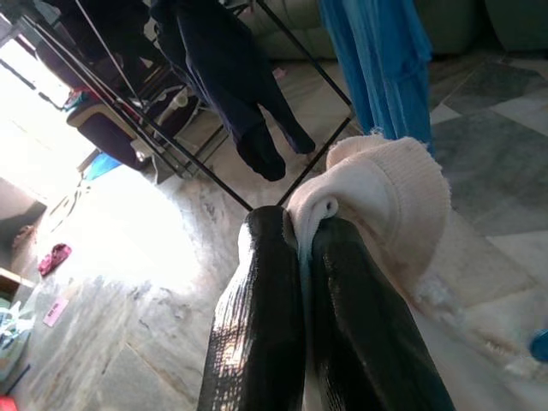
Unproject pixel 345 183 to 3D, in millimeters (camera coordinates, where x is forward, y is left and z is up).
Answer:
(90, -18, 6)

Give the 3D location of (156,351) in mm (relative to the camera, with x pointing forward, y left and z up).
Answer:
(1098, 385, -469)

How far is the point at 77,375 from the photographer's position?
122.6 centimetres

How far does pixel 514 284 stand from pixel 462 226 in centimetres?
17.4

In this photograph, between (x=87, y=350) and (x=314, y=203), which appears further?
(x=87, y=350)

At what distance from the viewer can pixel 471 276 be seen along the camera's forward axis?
79.0 centimetres

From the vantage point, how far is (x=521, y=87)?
3.241 feet

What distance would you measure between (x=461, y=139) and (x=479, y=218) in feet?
0.869

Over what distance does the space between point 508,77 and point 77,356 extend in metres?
1.766

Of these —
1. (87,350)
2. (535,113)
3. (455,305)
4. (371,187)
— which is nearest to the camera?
(371,187)

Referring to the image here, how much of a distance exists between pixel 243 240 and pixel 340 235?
0.021 m

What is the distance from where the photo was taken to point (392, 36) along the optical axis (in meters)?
0.635

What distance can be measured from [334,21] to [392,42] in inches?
8.71

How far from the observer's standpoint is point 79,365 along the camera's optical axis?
1257mm

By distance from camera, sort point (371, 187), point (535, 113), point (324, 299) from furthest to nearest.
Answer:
point (535, 113), point (371, 187), point (324, 299)

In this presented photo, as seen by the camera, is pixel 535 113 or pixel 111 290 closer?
pixel 535 113

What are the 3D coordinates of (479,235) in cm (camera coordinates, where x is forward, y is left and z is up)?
(82.9, -49.3, -7.4)

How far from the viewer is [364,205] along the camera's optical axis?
0.304 ft

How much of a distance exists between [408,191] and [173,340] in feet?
3.752

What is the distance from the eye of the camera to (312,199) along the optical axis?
83 millimetres

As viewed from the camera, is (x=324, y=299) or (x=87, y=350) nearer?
(x=324, y=299)

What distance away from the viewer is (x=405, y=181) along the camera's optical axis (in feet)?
0.314

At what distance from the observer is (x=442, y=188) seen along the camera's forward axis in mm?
98
